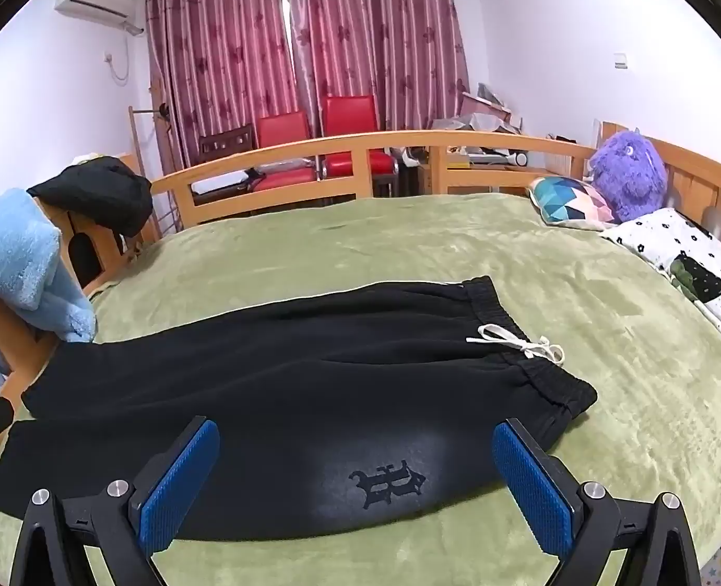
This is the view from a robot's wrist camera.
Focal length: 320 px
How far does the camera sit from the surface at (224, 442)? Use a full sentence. Seen from the camera, the surface at (224, 442) lies at a depth of 333 mm.
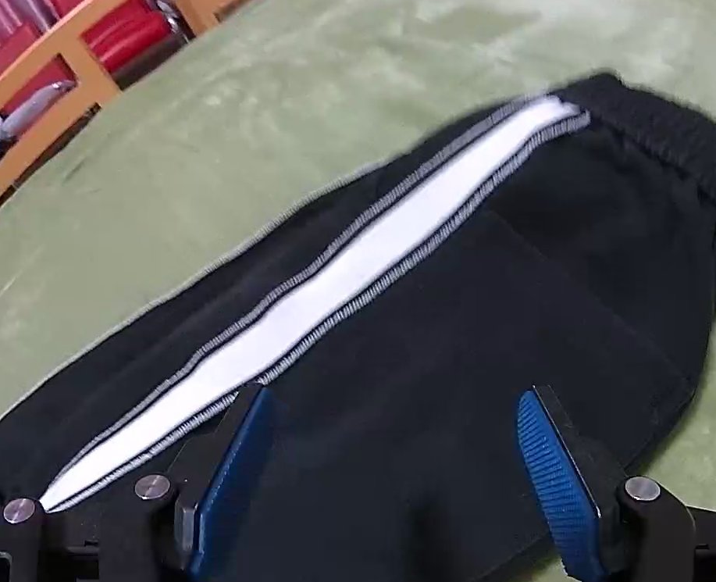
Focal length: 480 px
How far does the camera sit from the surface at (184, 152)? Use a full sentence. Seen from the camera, the surface at (184, 152) lies at a depth of 593 mm.
